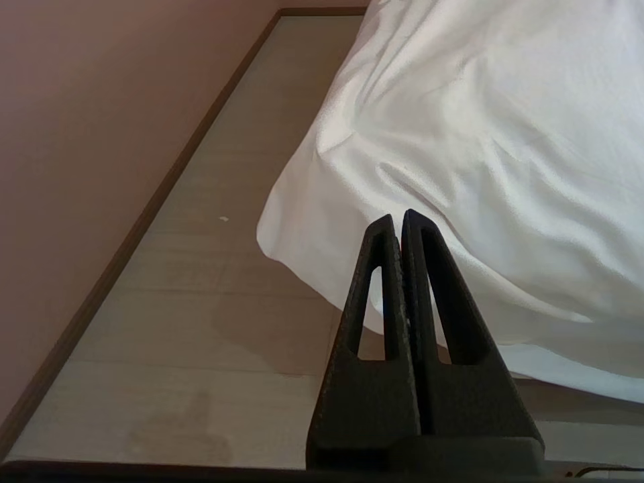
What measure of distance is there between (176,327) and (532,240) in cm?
85.4

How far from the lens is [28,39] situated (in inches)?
34.86

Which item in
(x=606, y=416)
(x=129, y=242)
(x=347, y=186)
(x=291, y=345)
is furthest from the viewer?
(x=129, y=242)

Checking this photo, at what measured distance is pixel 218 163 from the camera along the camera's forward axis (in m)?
1.47

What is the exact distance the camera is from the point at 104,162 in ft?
3.62

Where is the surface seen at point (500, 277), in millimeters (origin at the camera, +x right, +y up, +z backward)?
(157, -31, -371)

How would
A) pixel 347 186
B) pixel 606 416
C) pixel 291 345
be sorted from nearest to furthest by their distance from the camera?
1. pixel 347 186
2. pixel 606 416
3. pixel 291 345

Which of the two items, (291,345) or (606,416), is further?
(291,345)

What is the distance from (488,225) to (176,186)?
3.944 feet

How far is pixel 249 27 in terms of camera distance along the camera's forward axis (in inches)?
78.78

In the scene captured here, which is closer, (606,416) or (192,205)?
(606,416)

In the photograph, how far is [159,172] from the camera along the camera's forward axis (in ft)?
4.38

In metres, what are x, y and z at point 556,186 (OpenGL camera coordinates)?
(0.195, 0.046, -0.348)

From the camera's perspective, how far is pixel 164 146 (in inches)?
53.41

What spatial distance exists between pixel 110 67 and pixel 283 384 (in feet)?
2.83

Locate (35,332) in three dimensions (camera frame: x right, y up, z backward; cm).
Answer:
(-56.9, -18.2, -91.9)

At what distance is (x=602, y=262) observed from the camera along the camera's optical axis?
343mm

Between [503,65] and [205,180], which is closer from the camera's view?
[503,65]

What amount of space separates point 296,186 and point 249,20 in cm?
188.4

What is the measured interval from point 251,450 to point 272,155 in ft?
3.10

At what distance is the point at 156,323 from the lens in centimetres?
102.8

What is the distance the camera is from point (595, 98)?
371 millimetres

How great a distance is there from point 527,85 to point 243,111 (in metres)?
1.45
